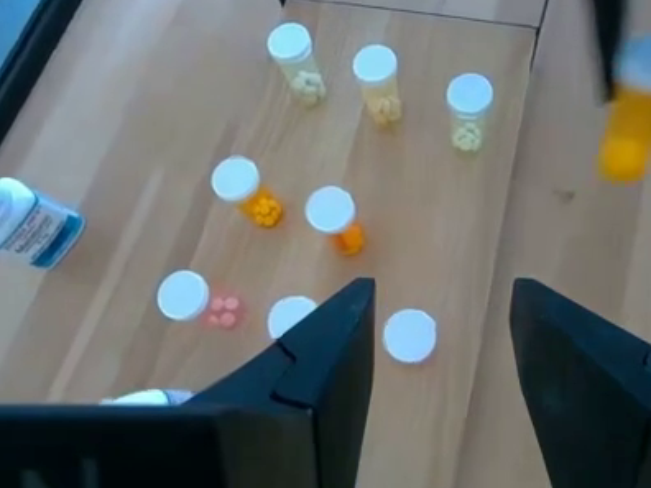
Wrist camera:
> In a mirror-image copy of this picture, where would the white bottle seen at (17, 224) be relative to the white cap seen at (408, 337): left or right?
Right
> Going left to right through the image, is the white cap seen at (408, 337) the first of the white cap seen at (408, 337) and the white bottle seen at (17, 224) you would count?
No
